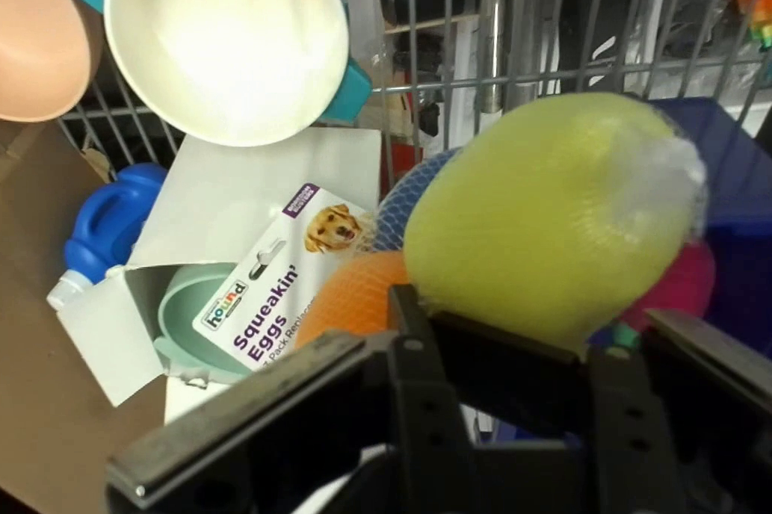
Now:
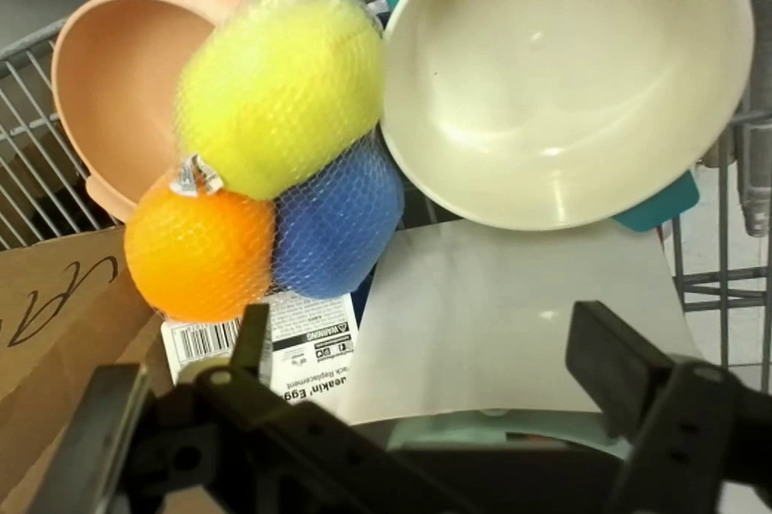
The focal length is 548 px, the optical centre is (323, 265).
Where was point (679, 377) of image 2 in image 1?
on the gripper
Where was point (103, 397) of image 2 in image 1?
on the gripper
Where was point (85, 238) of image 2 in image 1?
out of view
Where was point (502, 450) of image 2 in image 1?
on the gripper
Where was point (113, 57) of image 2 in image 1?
out of view
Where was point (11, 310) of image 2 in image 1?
out of view
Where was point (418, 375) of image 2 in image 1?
[186, 256]
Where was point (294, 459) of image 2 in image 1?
on the gripper
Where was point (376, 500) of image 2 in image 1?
on the gripper
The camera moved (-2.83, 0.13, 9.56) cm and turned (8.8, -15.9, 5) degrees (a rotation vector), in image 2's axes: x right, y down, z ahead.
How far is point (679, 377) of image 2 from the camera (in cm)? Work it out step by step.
In image 1: it moves with the camera, so can't triangulate
Depth by eye ≈ 11.5 cm
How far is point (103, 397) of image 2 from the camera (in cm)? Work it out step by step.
In image 1: it moves with the camera, so can't triangulate
Depth by eye ≈ 10.5 cm
